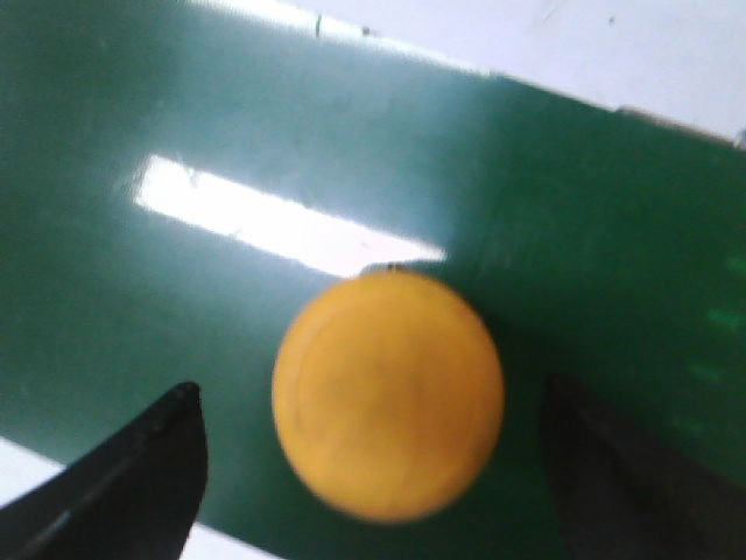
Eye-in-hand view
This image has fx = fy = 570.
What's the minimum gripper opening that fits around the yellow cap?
roughly 4.9 centimetres

